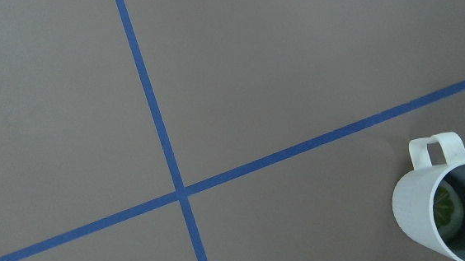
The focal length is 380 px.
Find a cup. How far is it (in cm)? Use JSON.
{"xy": [460, 208], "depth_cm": 37.7}
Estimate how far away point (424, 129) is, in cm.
41.3
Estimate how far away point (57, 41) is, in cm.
47.2
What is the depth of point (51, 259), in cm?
40.7
